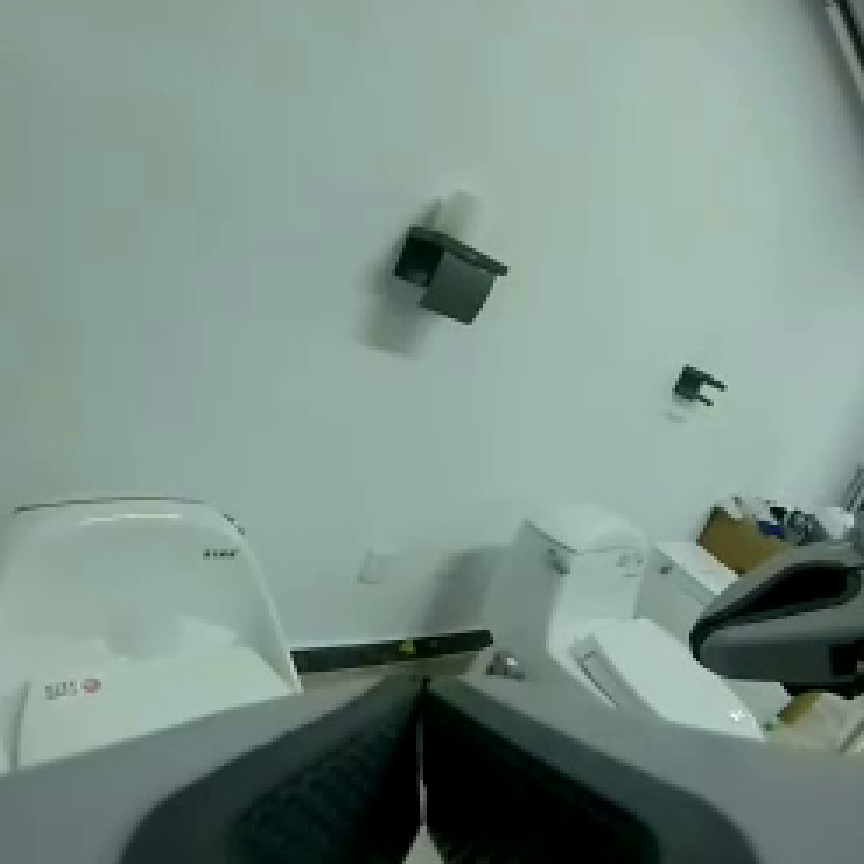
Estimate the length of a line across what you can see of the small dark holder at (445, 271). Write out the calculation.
Real size ≈ 18.3 cm
Edges: (399, 251), (485, 299)
Size in pixels = √((485 - 399)² + (299 - 251)²) = 98 px
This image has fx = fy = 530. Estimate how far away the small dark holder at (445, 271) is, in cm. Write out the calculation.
Distance from the camera = focal length · real size / size in pixels = 530 · 18.3 / 98 = 99.0 cm
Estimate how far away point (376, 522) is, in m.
1.218
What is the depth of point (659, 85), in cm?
112.6
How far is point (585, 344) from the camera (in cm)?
134.3
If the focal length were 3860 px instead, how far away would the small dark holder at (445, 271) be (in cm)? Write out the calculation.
Distance from the camera = focal length · real size / size in pixels = 3860 · 18.3 / 98 = 720.8 cm
